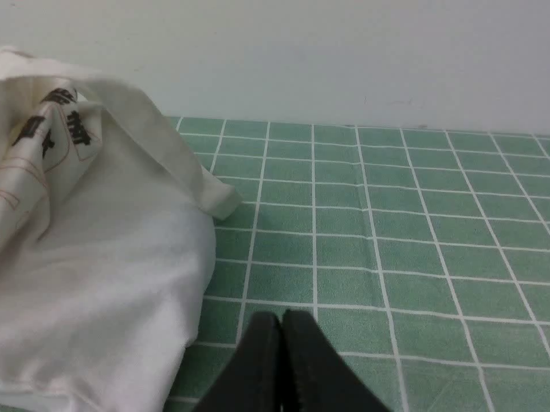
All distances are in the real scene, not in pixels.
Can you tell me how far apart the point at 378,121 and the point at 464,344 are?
1.042 ft

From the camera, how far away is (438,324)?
365 millimetres

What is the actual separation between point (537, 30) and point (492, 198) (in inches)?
7.01

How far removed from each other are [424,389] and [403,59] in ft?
1.16

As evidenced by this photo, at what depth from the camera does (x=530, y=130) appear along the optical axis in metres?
0.62

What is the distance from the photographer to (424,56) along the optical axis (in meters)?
0.55

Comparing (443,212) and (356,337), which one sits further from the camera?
(443,212)

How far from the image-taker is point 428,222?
0.46 m

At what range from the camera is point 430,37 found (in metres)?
0.53

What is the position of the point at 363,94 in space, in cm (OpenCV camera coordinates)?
(9.7, -12.3, 57.8)

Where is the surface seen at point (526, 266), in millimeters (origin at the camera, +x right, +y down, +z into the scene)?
(201, 48, 426)

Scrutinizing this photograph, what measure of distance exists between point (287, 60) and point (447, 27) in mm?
161

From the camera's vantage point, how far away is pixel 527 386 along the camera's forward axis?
12.98 inches

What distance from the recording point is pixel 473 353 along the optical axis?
34.7 centimetres

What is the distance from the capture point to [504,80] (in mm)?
568

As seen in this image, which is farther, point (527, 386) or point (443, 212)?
point (443, 212)

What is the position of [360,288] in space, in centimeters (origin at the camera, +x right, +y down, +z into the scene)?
(6.3, 6.1, 38.6)

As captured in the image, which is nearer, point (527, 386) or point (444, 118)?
point (527, 386)

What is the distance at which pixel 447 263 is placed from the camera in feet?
1.37

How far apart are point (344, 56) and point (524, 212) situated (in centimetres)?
23.3

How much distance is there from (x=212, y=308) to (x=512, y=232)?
274mm
